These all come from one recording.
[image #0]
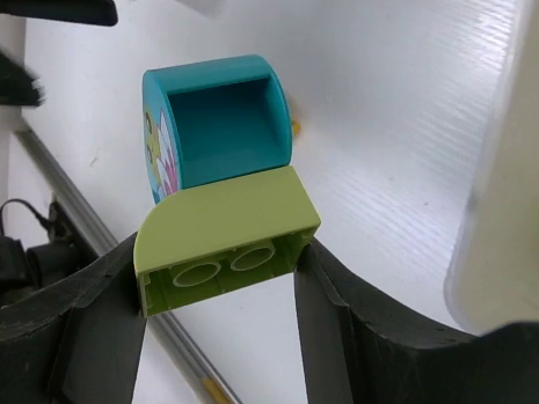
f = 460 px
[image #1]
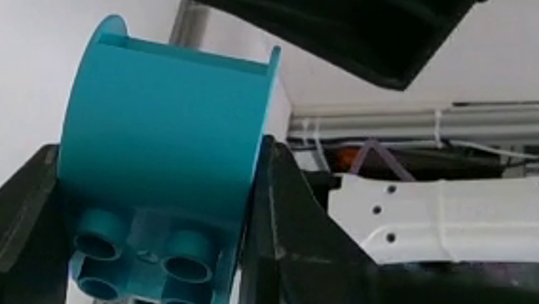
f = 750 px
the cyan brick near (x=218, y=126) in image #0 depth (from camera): 124 mm.
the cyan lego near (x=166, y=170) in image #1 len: 45 mm.
